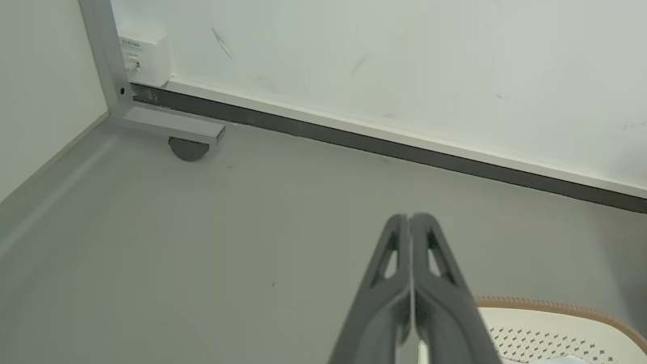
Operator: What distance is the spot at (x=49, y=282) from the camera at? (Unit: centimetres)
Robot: ~59.4 centimetres
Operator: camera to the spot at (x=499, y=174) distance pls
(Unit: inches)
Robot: ~32.8 inches
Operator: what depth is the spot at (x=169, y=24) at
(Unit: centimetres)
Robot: ~80.9 centimetres
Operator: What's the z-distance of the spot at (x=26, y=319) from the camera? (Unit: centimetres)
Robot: ~55.3 centimetres
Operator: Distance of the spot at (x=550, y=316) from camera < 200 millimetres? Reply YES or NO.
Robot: NO
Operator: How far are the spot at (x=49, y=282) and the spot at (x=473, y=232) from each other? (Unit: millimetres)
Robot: ~669 millimetres
